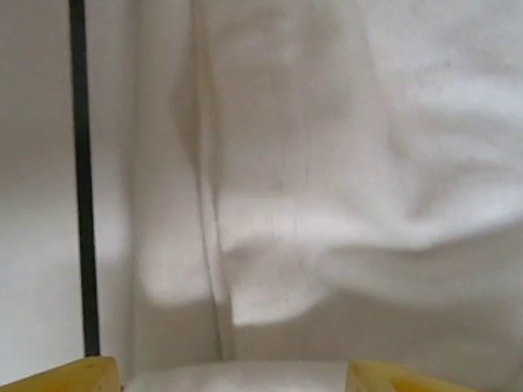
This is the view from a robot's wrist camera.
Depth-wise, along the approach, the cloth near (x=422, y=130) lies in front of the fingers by 86mm.
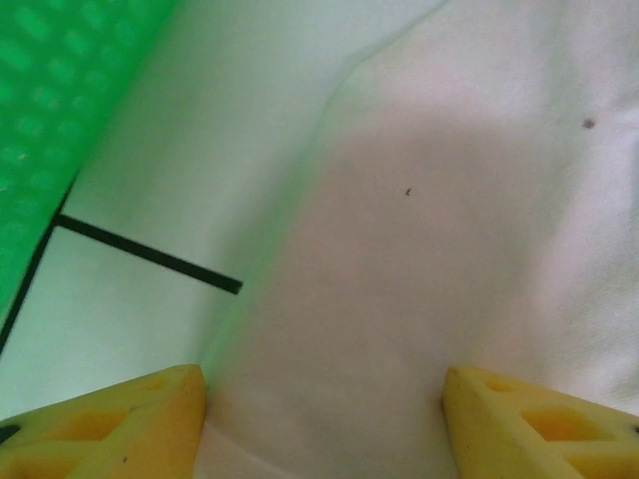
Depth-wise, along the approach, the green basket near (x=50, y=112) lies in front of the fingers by 34mm.
